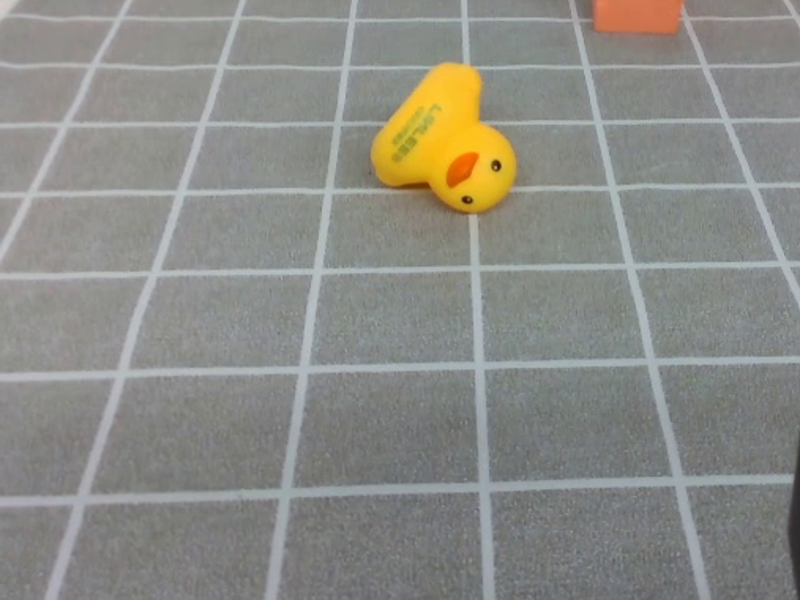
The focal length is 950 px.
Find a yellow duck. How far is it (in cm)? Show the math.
Pixel: (433, 142)
Edges: (402, 103), (507, 192)
Apparent size = sqrt((507 - 402)^2 + (192 - 103)^2) = 138 px
Real size ≈ 4.4 cm
Distance = focal length * real size / apparent size = 950 * 4.4 / 138 = 30.3 cm
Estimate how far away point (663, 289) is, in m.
0.294
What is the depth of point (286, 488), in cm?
23.8
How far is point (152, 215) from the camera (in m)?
0.317
